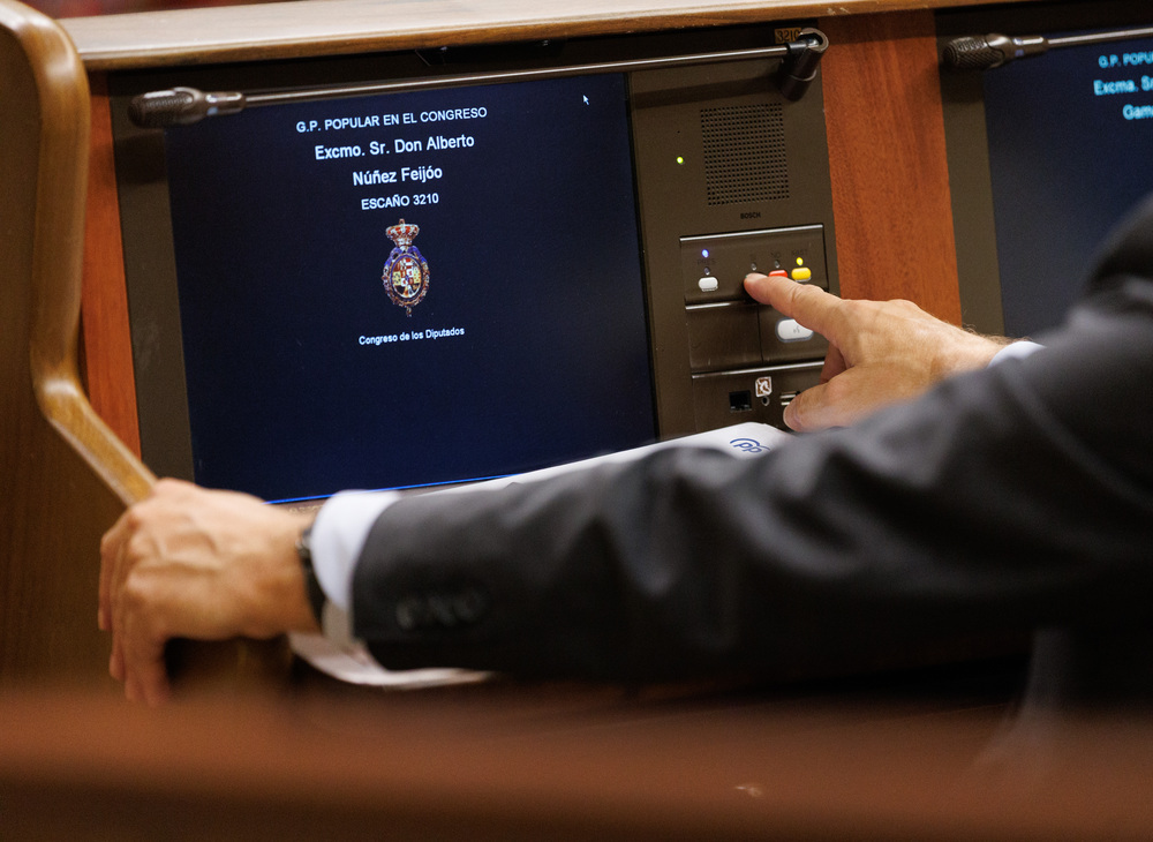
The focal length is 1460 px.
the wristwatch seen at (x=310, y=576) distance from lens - 65.0 centimeters
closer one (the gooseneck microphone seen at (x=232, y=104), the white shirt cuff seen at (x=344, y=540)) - the white shirt cuff
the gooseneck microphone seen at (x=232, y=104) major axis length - 48.1 centimeters
